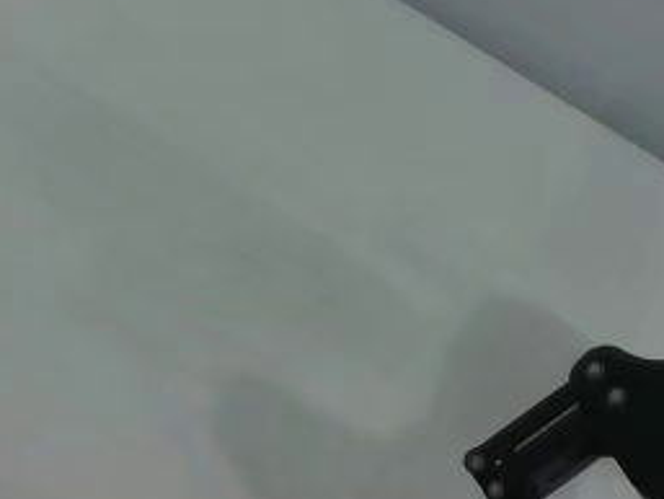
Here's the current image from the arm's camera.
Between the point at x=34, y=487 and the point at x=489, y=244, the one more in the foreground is the point at x=34, y=487.
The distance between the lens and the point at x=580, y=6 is 89 centimeters.
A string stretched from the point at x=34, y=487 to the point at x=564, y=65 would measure 52 centimeters.
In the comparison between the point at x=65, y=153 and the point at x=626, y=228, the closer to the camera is the point at x=65, y=153.
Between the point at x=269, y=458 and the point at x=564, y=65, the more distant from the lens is the point at x=564, y=65.
